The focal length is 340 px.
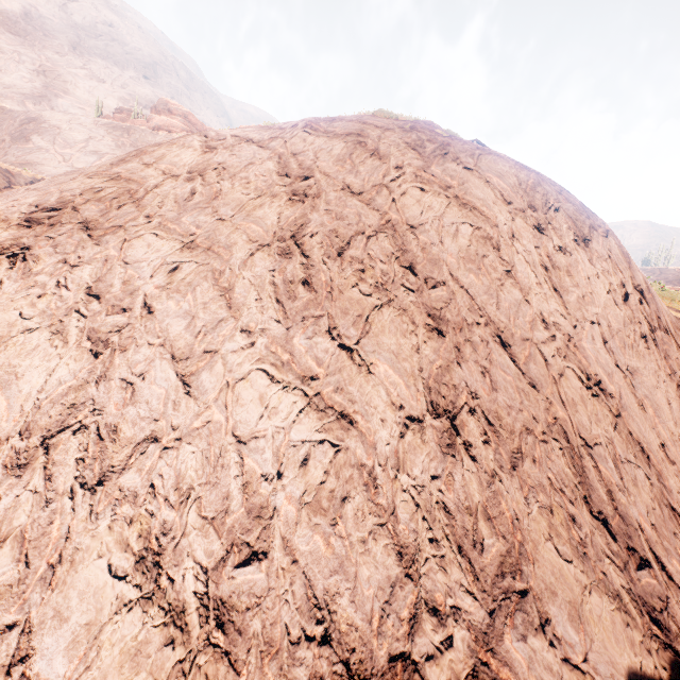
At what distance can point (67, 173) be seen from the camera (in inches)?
361

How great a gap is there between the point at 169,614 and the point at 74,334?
3317mm

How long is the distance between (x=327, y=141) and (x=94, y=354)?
6.20 metres

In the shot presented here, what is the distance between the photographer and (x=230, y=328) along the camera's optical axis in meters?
4.43

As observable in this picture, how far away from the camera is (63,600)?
2643 mm

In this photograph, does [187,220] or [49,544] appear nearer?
[49,544]

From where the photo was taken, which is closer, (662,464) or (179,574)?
(179,574)

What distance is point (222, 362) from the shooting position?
4133 mm

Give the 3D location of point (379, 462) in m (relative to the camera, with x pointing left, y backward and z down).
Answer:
(-0.43, -3.67, 1.33)

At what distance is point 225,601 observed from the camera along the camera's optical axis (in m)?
2.79

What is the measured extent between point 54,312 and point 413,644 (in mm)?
5369

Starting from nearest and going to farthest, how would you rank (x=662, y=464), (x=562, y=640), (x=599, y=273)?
1. (x=562, y=640)
2. (x=662, y=464)
3. (x=599, y=273)

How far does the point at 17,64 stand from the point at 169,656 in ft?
299

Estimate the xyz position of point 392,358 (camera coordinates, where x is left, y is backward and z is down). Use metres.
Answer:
(-0.68, -4.40, 0.24)

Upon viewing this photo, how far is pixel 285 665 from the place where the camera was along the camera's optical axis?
8.59 ft

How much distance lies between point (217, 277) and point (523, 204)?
214 inches

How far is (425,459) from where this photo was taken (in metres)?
3.78

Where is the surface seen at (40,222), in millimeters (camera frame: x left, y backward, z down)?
(4979, -5660, -1955)

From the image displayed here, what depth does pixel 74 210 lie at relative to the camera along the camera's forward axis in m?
6.01

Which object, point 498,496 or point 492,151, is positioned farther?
point 492,151

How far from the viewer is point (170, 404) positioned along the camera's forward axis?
3746 millimetres

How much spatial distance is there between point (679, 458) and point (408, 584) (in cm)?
474

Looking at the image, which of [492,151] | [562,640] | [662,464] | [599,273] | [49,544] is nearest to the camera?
[49,544]
